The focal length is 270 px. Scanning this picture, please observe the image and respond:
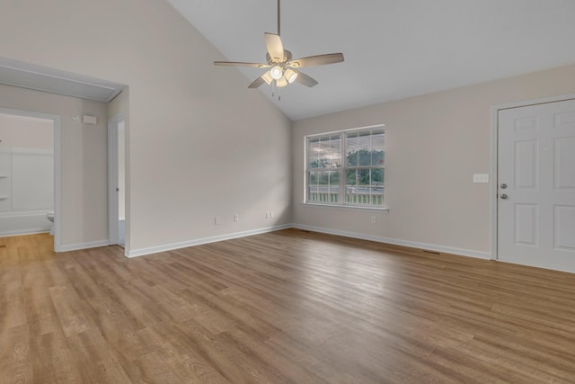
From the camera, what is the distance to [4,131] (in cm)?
583

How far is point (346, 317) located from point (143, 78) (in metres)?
4.25

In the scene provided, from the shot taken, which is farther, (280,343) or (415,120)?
(415,120)

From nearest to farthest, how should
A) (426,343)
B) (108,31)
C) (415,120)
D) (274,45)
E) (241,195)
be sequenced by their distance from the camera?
1. (426,343)
2. (274,45)
3. (108,31)
4. (415,120)
5. (241,195)

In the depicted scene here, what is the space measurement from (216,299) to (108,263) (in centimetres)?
217

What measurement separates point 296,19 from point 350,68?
1.14 meters

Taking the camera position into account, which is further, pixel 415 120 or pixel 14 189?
pixel 14 189

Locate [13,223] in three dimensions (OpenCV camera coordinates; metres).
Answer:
(-5.76, 0.66, 5.74)

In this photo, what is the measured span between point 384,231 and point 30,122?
26.1 feet

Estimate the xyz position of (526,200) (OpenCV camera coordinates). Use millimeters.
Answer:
(3228, 109, 3703)

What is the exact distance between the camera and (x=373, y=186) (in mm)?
5320

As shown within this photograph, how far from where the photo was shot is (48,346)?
191cm

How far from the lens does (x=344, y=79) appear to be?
4.66m

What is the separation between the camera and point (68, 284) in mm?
3057

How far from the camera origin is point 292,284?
3.05 m

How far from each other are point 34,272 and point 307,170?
4.97 m

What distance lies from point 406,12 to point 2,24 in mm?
4652

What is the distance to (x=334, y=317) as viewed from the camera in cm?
232

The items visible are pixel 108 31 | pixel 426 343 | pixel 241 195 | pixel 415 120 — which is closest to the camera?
pixel 426 343

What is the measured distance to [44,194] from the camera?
6266 millimetres

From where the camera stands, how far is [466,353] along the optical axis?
1.82m

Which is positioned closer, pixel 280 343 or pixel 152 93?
pixel 280 343

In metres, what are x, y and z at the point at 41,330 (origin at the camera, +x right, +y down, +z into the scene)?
(-1.90, 1.07, 2.12)
